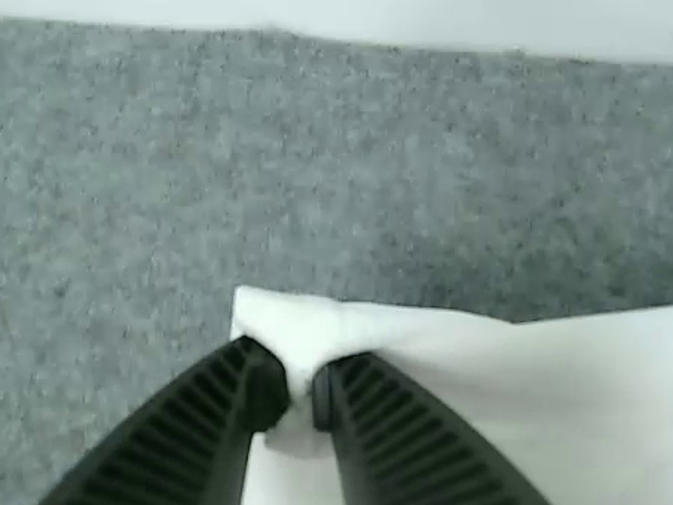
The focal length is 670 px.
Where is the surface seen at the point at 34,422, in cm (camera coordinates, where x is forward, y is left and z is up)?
(22.6, 10.0, -5.7)

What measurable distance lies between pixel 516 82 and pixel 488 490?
0.744 feet

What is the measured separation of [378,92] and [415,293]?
90 millimetres

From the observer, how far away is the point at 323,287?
244 millimetres

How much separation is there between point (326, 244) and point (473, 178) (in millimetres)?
64

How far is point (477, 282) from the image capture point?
244 millimetres

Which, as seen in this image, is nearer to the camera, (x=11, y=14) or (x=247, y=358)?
(x=247, y=358)

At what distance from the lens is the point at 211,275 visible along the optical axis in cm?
24.6

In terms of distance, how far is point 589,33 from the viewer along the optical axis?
0.930 feet

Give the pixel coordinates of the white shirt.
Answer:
(603, 425)

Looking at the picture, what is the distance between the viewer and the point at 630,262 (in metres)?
0.247

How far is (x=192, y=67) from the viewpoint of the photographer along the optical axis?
28.5 centimetres

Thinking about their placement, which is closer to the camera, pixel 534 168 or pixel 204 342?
pixel 204 342

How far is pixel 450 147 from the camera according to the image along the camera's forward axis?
0.268 meters

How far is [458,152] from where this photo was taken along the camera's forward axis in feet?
0.876

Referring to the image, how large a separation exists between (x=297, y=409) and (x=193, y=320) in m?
0.115

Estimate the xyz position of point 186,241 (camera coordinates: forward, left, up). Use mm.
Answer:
(252, 56, 4)

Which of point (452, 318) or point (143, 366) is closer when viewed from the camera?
point (452, 318)
